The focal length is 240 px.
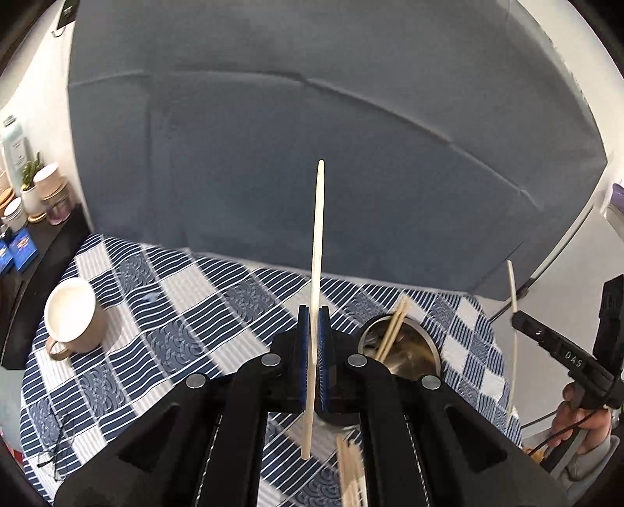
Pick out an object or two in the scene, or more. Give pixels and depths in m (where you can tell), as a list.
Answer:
- beige mug [74, 316]
- grey backdrop [312, 137]: 0.265 m

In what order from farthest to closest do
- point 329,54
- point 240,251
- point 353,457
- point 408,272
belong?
1. point 408,272
2. point 240,251
3. point 353,457
4. point 329,54

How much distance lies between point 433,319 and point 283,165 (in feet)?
1.432

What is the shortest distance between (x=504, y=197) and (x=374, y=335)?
35.8 cm

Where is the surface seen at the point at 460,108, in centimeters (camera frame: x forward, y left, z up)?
(22.5, -19.6, 19.2)

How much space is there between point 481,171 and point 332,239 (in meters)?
0.275

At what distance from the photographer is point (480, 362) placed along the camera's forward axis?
1.376 ft

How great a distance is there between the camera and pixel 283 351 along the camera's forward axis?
0.081m

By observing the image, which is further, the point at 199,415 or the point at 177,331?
the point at 177,331

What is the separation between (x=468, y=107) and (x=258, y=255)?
410 mm

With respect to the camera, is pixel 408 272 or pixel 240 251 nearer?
pixel 240 251

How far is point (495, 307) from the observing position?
60.2 centimetres

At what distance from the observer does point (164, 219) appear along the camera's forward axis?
1.123 ft

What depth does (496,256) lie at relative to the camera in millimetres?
448

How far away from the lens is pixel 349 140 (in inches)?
10.62

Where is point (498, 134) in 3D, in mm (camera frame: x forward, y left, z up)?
(242, -281, 180)

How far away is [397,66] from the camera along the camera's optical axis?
19.7 centimetres

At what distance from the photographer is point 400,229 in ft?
1.255
